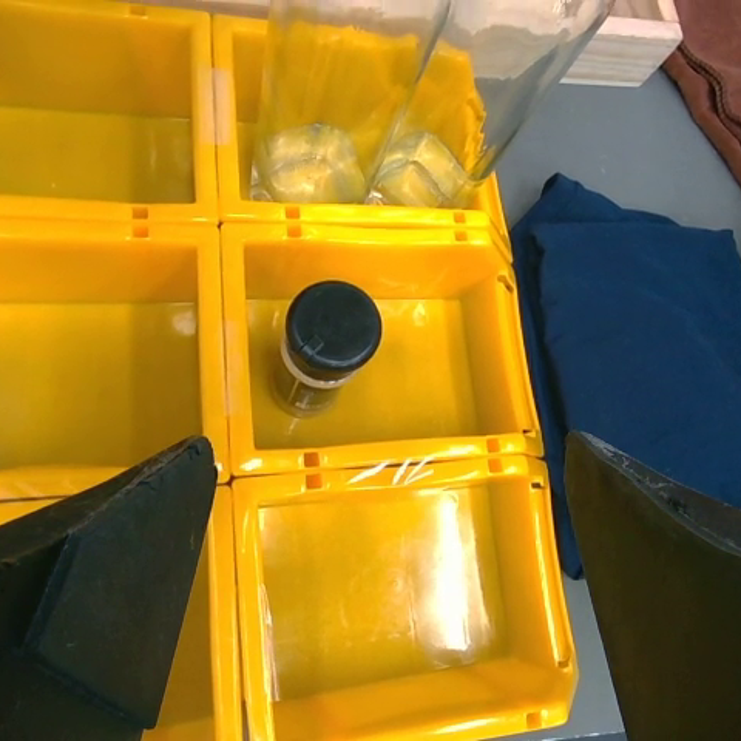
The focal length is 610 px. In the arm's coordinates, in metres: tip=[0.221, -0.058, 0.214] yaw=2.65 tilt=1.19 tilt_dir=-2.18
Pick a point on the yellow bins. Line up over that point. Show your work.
Yellow bins: at (391, 618)
Where the gripper would land: (309, 497)
Error right in the picture ≈ 0.060 m
Error up in the picture ≈ -0.057 m
Picture right, in the arm's axes = (cos(yaw), sin(yaw)) = (cos(2.65), sin(2.65)) = (-0.882, 0.472)
Picture up, in the arm's axes = (-sin(yaw), cos(yaw)) = (-0.472, -0.882)
Move = error right × picture right + error up × picture up = 0.060 × (-0.882, 0.472) + (-0.057) × (-0.472, -0.882) = (-0.026, 0.079) m
Target = tip + move = (0.221, -0.058) + (-0.026, 0.079) = (0.195, 0.021) m
Length of the move = √((-0.026)² + 0.079²) = 0.083 m
Lined up already (within 0.02 m)? 0.083 ≥ 0.02, so no
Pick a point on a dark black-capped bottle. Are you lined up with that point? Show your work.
Dark black-capped bottle: at (329, 341)
Where the gripper would land: (309, 497)
Error right in the picture ≈ 0.001 m
Error up in the picture ≈ 0.061 m
Picture right, in the arm's axes = (cos(yaw), sin(yaw)) = (cos(2.65), sin(2.65)) = (-0.882, 0.472)
Picture up, in the arm's axes = (-sin(yaw), cos(yaw)) = (-0.472, -0.882)
Move = error right × picture right + error up × picture up = 0.001 × (-0.882, 0.472) + 0.061 × (-0.472, -0.882) = (-0.030, -0.053) m
Target = tip + move = (0.221, -0.058) + (-0.030, -0.053) = (0.191, -0.111) m
Length of the move = √((-0.030)² + (-0.053)²) = 0.061 m
Lined up (within 0.02 m)? 0.061 ≥ 0.02, so no
